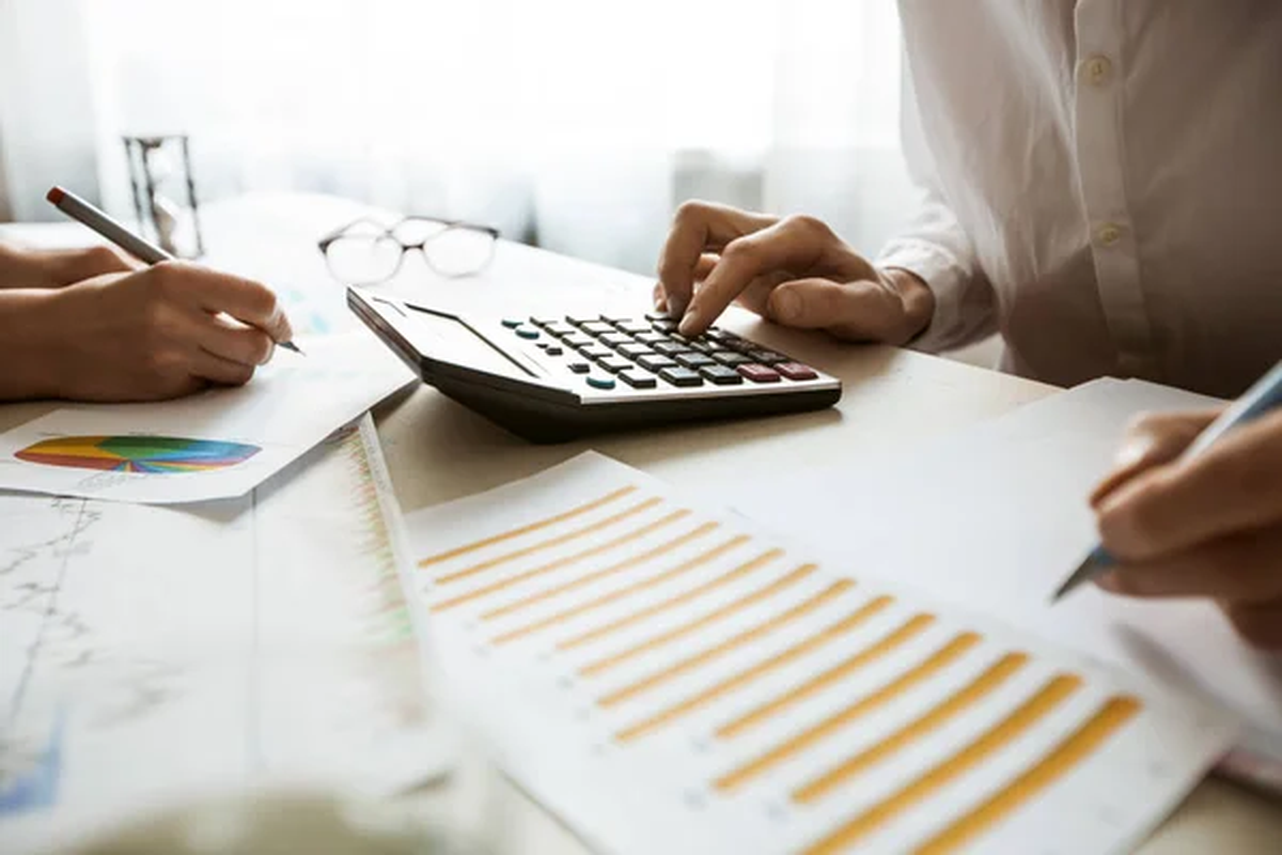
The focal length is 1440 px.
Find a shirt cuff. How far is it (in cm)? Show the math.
Position in the image: (936, 283)
Edge pixels: (913, 240), (951, 343)
Apparent size = √((951 − 913)² + (343 − 240)²) = 110 px
Actual size ≈ 5.5 cm
Distance from the camera = focal length × actual size ÷ apparent size = 1440 × 5.5 ÷ 110 = 72.0 cm
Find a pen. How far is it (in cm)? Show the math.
Position in the image: (116, 234)
Edge pixels: (50, 191), (302, 351)
Apparent size = √((302 − 50)² + (351 − 191)²) = 299 px
Actual size ≈ 12.9 cm
Distance from the camera = focal length × actual size ÷ apparent size = 1440 × 12.9 ÷ 299 = 62.1 cm
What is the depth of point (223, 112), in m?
1.190
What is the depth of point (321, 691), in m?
0.374
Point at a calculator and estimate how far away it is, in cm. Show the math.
Position in the image: (592, 370)
Edge pixels: (353, 311), (840, 396)
Apparent size = √((840 − 353)² + (396 − 311)²) = 494 px
Actual size ≈ 18.2 cm
Distance from the camera = focal length × actual size ÷ apparent size = 1440 × 18.2 ÷ 494 = 53.1 cm
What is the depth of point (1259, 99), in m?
0.610
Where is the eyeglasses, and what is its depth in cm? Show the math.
Position in the image: (402, 238)
Edge pixels: (323, 253), (496, 242)
Apparent size = √((496 − 323)² + (253 − 242)²) = 173 px
Actual size ≈ 11.0 cm
Distance from the camera = focal length × actual size ÷ apparent size = 1440 × 11.0 ÷ 173 = 91.6 cm
